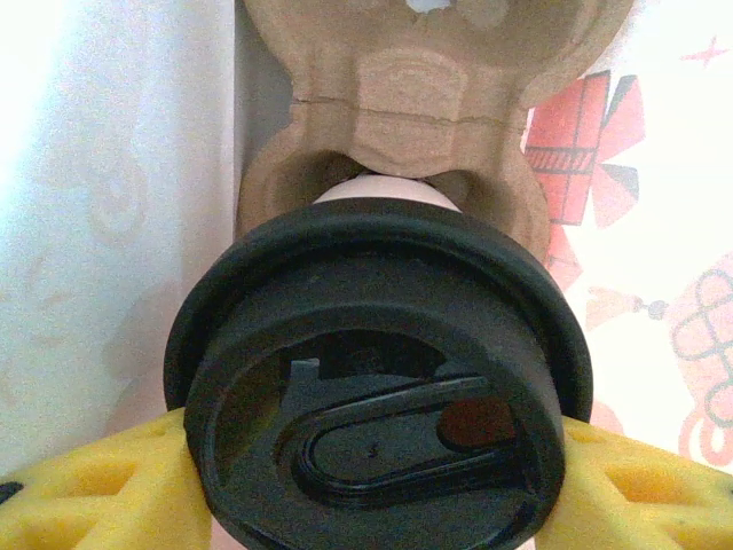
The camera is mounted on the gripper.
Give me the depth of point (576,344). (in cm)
Approximately 8.1 cm
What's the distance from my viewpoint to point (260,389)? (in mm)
Approximately 72 mm
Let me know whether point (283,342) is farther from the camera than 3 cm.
Yes
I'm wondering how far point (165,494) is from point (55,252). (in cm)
Approximately 4.3 cm
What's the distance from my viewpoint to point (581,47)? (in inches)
Approximately 4.5 in
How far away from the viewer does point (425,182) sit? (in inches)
Approximately 5.0 in
